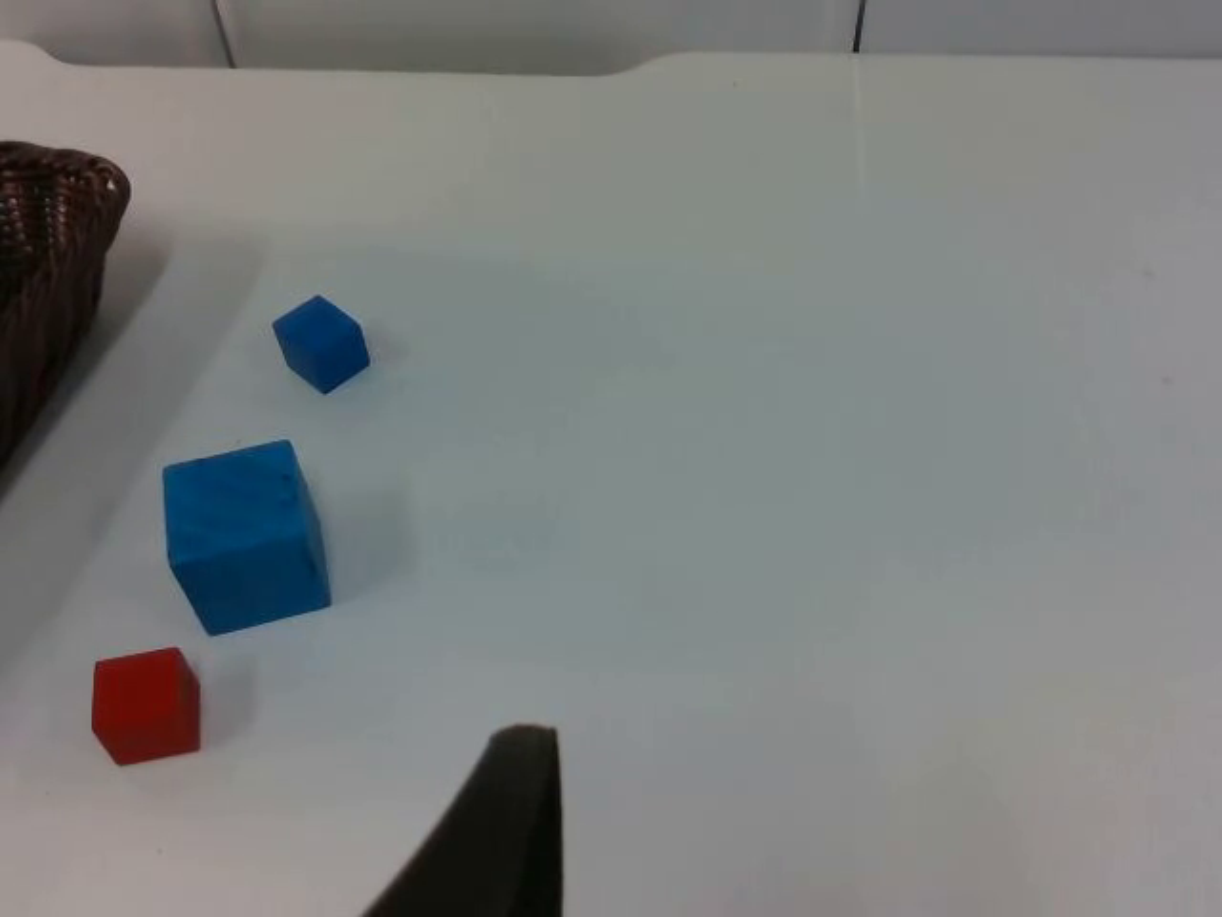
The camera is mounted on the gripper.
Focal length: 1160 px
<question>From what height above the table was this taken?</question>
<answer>About 0.385 m.</answer>
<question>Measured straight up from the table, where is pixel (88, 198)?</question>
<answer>About 0.070 m.</answer>
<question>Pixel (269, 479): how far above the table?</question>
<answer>About 0.049 m.</answer>
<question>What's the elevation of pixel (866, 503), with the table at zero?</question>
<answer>About 0.000 m.</answer>
